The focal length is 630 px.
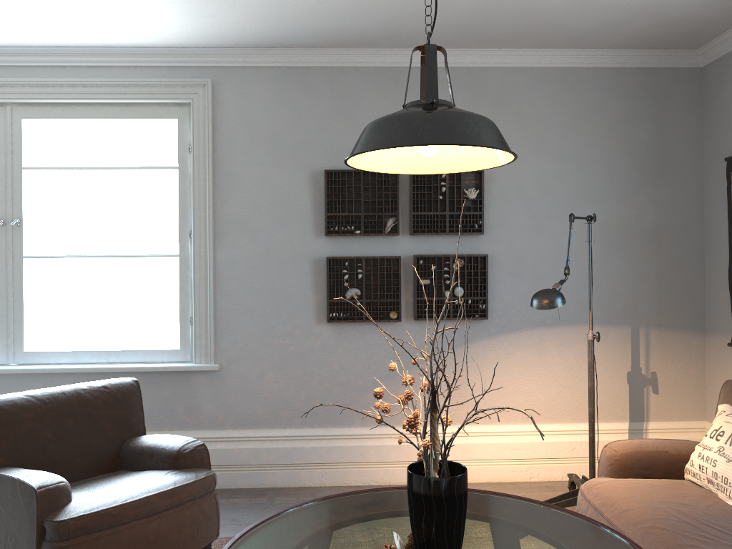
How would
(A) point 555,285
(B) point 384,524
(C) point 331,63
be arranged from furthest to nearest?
(C) point 331,63 → (A) point 555,285 → (B) point 384,524

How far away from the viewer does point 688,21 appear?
3.58m

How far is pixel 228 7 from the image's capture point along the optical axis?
333cm

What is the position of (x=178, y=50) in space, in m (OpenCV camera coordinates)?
(-1.16, -1.36, 3.92)

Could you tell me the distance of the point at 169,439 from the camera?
304cm

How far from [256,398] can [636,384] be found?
2.45 m

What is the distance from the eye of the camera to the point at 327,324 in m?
4.02

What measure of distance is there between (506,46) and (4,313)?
140 inches

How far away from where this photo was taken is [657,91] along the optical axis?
13.5 feet

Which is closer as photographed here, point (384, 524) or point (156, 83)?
point (384, 524)

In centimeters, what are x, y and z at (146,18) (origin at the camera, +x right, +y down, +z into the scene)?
(-120, -138, 347)

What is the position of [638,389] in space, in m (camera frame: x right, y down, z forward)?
(1.76, 0.77, 4.10)

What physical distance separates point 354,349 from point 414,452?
29.5 inches

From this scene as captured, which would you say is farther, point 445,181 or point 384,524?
point 445,181

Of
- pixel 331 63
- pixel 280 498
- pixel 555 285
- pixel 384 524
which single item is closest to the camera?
pixel 384 524

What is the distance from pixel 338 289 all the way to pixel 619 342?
1.84 metres

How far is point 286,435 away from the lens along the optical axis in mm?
3984

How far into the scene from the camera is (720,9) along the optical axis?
3.42 m

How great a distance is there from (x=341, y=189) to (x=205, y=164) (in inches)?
34.0

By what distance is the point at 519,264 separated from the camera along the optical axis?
407cm

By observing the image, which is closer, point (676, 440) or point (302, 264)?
point (676, 440)

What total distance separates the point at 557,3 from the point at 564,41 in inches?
23.3

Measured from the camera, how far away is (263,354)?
4007 millimetres
